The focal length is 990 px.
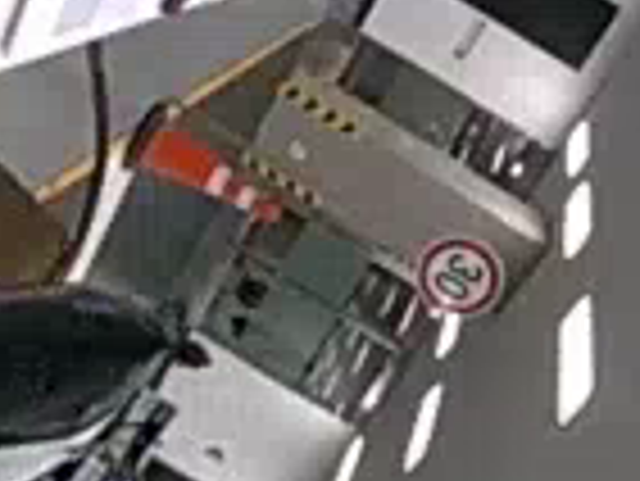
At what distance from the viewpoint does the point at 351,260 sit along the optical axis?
371.76 inches

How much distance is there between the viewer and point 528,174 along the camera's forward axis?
950.5 centimetres

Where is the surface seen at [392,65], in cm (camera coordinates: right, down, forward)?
(69.1, -166.0, 936.0)

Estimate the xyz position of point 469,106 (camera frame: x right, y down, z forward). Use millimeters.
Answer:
(1435, -1282, 9424)

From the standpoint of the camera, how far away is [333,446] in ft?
32.870

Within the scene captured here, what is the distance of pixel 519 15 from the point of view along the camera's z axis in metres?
9.027

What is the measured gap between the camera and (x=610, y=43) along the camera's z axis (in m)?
9.042

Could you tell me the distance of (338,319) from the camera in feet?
31.841

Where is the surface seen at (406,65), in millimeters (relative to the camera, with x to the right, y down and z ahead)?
(820, -1658, 9348)

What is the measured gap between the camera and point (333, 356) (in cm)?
988.9

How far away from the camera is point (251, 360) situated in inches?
379.30

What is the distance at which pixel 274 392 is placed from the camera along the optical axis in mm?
9750
